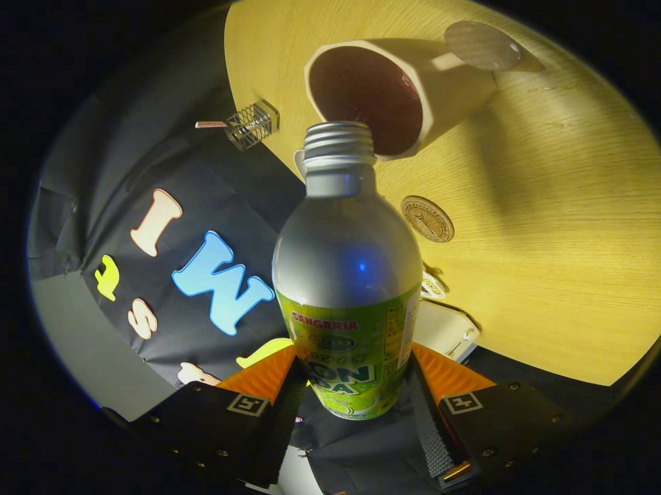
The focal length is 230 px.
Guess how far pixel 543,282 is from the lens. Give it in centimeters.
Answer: 18.2 centimeters
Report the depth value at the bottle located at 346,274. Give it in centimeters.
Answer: 7.4 centimeters
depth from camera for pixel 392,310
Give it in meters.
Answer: 0.080 meters
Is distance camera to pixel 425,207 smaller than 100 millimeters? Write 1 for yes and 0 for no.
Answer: 0
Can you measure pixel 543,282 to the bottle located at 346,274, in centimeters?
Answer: 27.9 centimeters
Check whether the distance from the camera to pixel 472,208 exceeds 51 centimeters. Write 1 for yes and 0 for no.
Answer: 0
